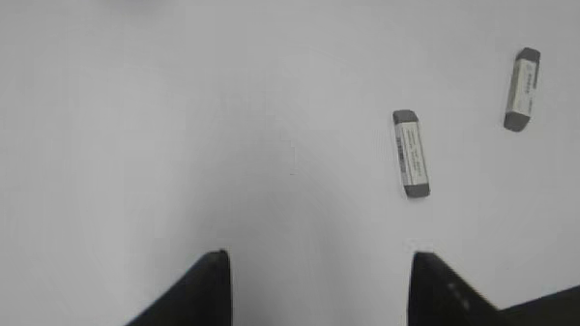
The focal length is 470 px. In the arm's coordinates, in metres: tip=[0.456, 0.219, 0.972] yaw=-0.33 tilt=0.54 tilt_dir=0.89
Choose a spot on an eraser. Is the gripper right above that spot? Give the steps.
Eraser: at (411, 156)
Spot straight below the gripper: (251, 252)
Error right in the picture ≈ 0.111 m
Error up in the picture ≈ 0.068 m
Picture right, in the arm's axes = (cos(yaw), sin(yaw)) = (cos(-0.33), sin(-0.33)) = (0.946, -0.324)
Picture up, in the arm's axes = (-sin(yaw), cos(yaw)) = (0.324, 0.946)
Move = error right × picture right + error up × picture up = 0.111 × (0.946, -0.324) + 0.068 × (0.324, 0.946) = (0.127, 0.028) m
New position = tip + move = (0.456, 0.219) + (0.127, 0.028) = (0.583, 0.247) m
Distance to move = √(0.127² + 0.028²) = 0.130 m
Lined up (within 0.02 m)? 0.130 ≥ 0.02, so no
